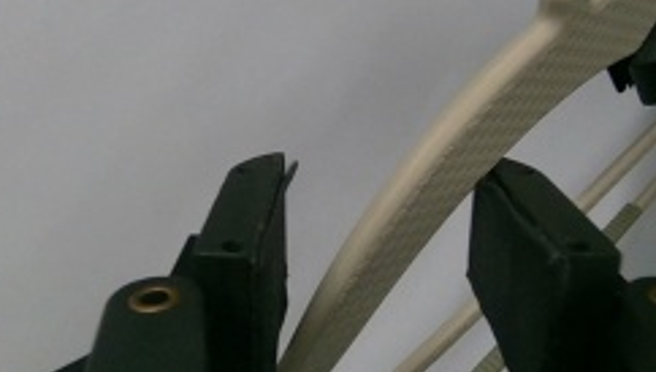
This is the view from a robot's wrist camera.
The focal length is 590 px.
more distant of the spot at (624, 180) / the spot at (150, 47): the spot at (150, 47)
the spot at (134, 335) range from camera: 64 millimeters
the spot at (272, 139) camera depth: 283 millimeters
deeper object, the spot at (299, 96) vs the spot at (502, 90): the spot at (299, 96)
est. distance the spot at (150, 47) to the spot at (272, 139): 101 millimeters
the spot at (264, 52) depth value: 319 millimeters
